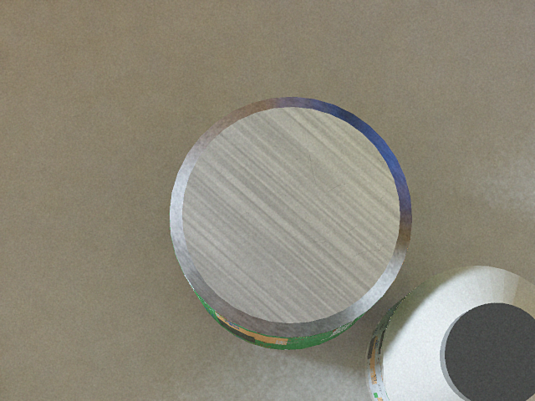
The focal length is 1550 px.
how far away is the can seen at (290, 220) from the camera in this shot 46.8 centimetres
If you measured from the camera, how much farther would pixel (242, 75) be than pixel (481, 322)? 14.5 centimetres
Checking: how far is pixel (282, 388) from my camera right now? 57.1 centimetres
Pixel (76, 282) vs pixel (270, 162): how much deeper into the scene is the first? 10.5 centimetres
How much distance separates the camera from pixel (359, 284)? 46.6 centimetres
What distance separates pixel (122, 297) from the camera? 57.5 centimetres
